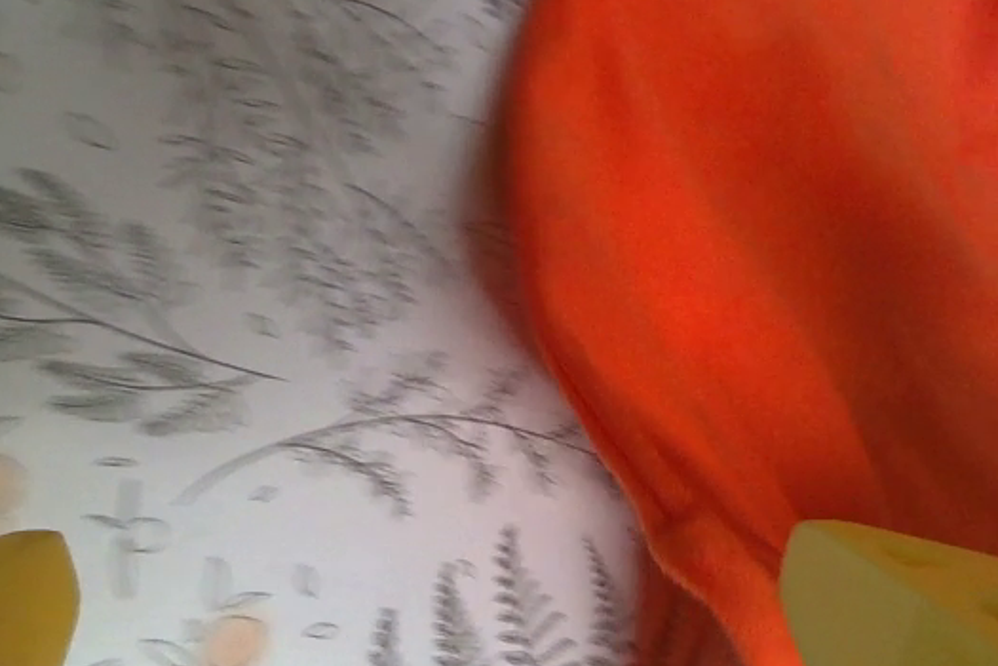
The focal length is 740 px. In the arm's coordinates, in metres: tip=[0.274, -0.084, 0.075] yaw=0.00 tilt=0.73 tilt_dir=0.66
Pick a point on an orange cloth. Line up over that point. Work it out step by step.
Orange cloth: pixel (759, 97)
Spot straight below the gripper: (242, 458)
Offset right in the picture ≈ 0.154 m
Offset up in the picture ≈ 0.084 m
Picture right, in the arm's axes = (cos(yaw), sin(yaw)) = (cos(0.00), sin(0.00)) = (1.000, 0.000)
Picture up, in the arm's axes = (-sin(yaw), cos(yaw)) = (0.000, 1.000)
Move = offset right × picture right + offset up × picture up = 0.154 × (1.000, 0.000) + 0.084 × (0.000, 1.000) = (0.154, 0.084) m
Target = tip + move = (0.274, -0.084) + (0.154, 0.084) = (0.428, 0.000) m
Length of the move = √(0.154² + 0.084²) = 0.175 m
Lined up already (within 0.02 m)? 0.175 ≥ 0.02, so no
